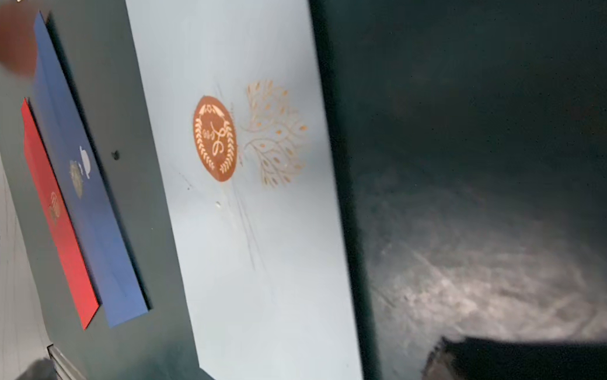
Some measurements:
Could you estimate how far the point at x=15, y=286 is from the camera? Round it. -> roughly 66cm
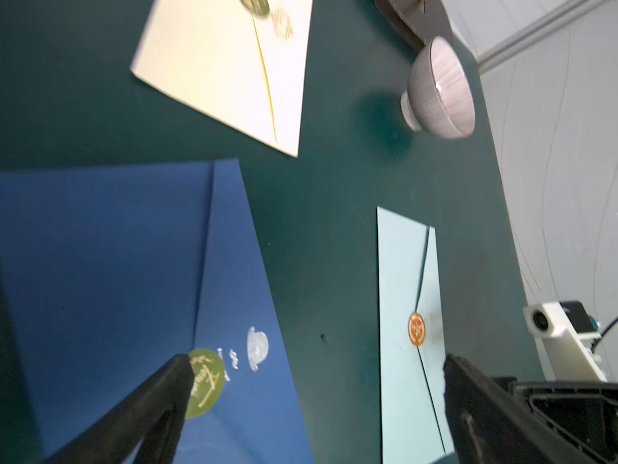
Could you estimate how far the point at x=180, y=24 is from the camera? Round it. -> roughly 16cm
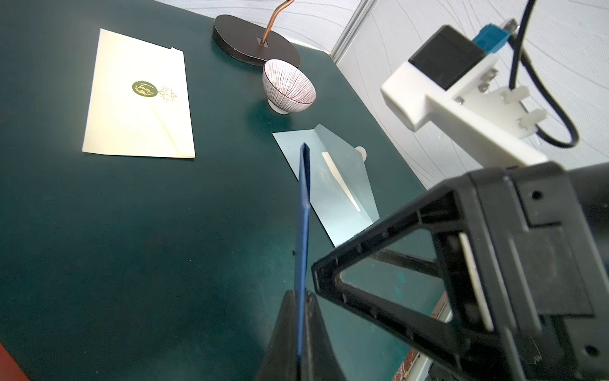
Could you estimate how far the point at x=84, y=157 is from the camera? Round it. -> roughly 23cm
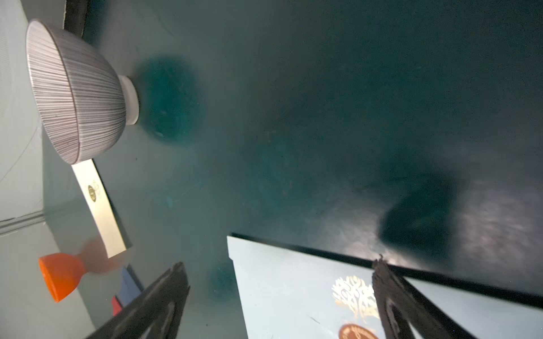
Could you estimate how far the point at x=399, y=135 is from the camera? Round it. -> roughly 9cm
